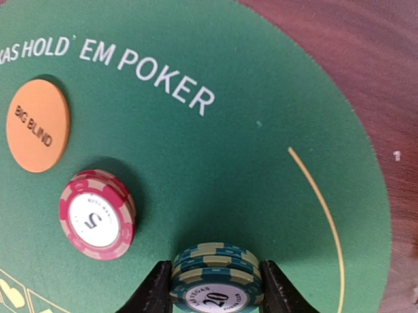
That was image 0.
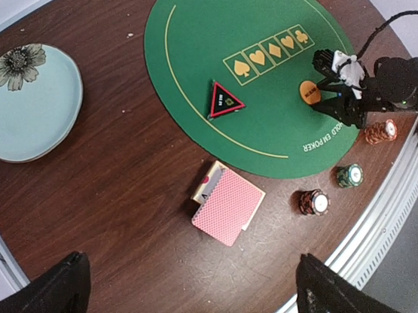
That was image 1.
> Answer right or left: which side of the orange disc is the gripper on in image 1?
Left.
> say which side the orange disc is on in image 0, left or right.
Left.
